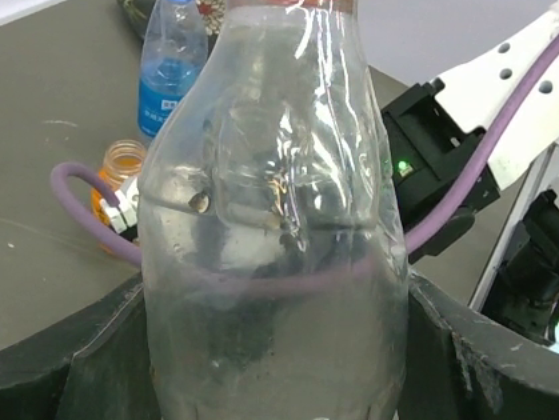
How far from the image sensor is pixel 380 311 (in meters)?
0.10

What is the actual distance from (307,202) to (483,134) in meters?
0.22

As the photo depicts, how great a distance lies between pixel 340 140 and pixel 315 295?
0.03 m

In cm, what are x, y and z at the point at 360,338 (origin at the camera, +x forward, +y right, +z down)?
(9.6, 1.5, 2.3)

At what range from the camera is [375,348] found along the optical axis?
99 millimetres

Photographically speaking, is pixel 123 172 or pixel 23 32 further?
pixel 23 32

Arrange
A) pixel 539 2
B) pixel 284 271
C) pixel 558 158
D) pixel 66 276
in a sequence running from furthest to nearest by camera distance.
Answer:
pixel 558 158, pixel 539 2, pixel 66 276, pixel 284 271

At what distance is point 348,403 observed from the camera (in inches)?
3.82

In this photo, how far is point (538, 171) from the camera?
754 millimetres

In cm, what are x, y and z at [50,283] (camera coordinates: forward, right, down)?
(48.1, -21.3, 6.8)

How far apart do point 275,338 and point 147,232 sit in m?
0.03

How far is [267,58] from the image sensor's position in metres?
0.09

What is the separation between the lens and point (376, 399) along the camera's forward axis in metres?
0.10

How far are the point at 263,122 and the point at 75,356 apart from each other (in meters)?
0.05

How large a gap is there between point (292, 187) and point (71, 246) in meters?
0.47

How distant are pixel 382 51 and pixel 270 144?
82.0 centimetres

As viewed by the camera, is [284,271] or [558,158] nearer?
[284,271]

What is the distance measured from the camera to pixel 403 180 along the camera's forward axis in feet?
0.95

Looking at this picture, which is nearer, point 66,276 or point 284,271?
point 284,271

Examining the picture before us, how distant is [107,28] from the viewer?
2.472 feet

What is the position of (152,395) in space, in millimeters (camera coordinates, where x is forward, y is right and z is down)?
(119, -29, 42)

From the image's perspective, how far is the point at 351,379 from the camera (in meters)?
0.10

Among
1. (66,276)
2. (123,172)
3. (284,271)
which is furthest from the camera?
(66,276)
